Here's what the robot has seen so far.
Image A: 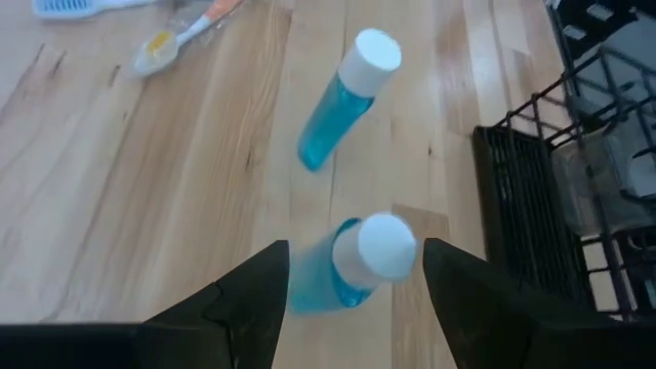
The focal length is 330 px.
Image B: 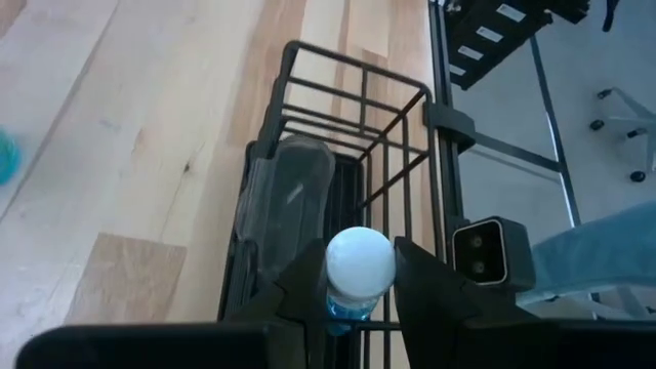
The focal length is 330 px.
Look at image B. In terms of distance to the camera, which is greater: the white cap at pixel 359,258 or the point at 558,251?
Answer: The point at 558,251
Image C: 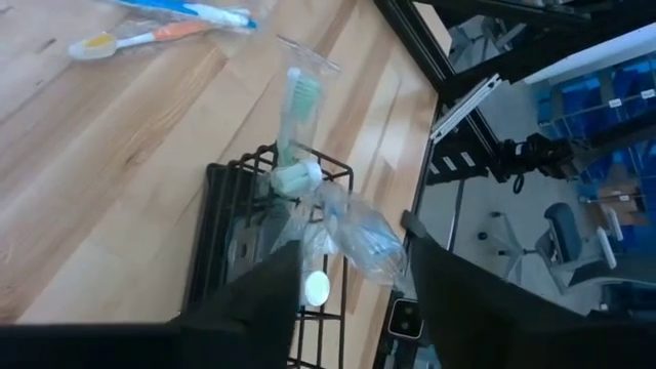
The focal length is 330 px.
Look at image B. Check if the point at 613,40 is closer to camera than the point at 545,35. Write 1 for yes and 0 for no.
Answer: 0
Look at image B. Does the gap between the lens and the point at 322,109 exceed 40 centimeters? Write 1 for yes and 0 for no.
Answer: 0
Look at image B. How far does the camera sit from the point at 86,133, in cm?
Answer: Around 19.6 centimeters
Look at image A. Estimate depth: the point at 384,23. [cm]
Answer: Around 29.5 centimeters
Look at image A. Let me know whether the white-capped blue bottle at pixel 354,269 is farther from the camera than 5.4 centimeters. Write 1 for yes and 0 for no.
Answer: 1
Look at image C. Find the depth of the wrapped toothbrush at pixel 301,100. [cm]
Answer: Around 16.1 centimeters
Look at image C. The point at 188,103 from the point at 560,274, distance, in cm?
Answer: Around 267.9 centimeters
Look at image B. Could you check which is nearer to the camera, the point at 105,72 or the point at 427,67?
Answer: The point at 105,72
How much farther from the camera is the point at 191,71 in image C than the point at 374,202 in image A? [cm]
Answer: 7.3 centimeters
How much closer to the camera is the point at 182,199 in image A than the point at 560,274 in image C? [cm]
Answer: 207.1 centimeters
